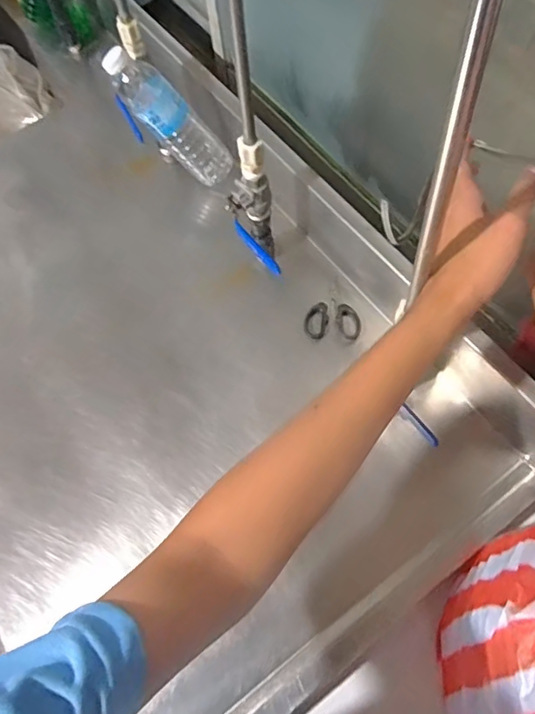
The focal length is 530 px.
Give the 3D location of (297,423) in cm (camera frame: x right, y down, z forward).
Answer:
(2.2, 4.8, 38.2)

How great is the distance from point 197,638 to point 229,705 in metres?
0.251

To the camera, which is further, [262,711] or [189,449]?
[189,449]

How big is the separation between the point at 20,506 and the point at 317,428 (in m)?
0.439

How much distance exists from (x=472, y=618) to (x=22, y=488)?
512 mm

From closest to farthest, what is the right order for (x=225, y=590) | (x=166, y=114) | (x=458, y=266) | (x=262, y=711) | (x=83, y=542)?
(x=225, y=590)
(x=458, y=266)
(x=262, y=711)
(x=83, y=542)
(x=166, y=114)

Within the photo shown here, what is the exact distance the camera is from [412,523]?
63.2cm

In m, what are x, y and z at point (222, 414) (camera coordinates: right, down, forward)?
(-0.057, 0.072, 0.671)

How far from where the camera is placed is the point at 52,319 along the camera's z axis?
29.37 inches

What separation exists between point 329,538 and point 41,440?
372 millimetres

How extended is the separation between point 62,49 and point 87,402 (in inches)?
27.06

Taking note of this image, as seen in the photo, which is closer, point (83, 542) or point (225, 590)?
point (225, 590)

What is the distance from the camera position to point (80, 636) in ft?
0.956

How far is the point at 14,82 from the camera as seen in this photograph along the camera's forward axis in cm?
109.3

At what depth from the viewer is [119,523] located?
24.58 inches

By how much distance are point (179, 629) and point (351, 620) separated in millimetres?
279

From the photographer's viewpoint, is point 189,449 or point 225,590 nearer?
point 225,590

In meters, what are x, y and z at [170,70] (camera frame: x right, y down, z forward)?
(-0.140, -0.412, 0.767)

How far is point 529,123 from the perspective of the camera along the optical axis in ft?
2.019

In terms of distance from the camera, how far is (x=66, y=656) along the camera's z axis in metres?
0.286

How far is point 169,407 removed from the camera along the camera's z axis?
0.666 meters

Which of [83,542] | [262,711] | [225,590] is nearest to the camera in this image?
[225,590]

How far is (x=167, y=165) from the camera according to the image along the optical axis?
0.864 meters
